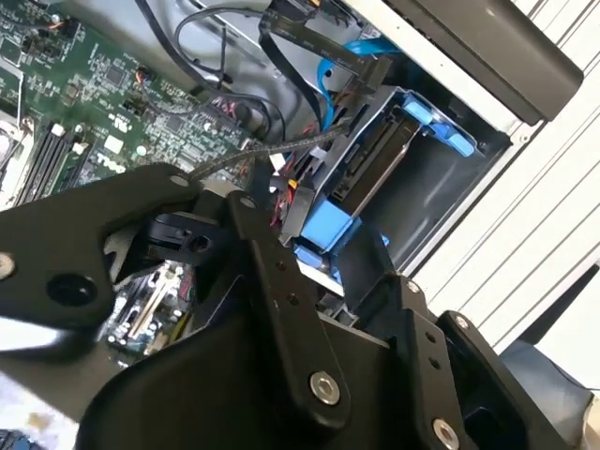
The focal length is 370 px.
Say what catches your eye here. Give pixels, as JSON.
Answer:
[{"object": "blue wire", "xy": [325, 89]}]

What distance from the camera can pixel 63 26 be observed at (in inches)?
11.38

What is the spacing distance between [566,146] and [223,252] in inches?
15.47

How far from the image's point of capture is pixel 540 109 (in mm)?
187

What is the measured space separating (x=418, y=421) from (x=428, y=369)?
0.02 meters

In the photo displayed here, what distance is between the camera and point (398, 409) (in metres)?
0.08

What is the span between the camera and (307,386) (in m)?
0.06

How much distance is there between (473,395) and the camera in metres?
0.10

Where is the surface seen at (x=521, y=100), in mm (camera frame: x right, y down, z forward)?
(113, -62, 187)

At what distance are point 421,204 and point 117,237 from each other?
210mm

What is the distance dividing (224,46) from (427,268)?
0.997 feet

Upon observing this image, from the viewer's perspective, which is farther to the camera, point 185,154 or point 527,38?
point 185,154

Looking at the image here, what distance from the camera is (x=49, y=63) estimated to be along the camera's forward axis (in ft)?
1.01

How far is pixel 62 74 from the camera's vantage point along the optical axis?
1.018 feet

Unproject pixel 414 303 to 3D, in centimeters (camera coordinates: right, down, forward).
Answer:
(3.6, 2.5, 11.5)

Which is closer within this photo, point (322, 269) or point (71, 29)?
point (322, 269)

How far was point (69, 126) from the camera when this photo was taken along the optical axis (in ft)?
1.06

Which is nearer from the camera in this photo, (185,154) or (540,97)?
(540,97)
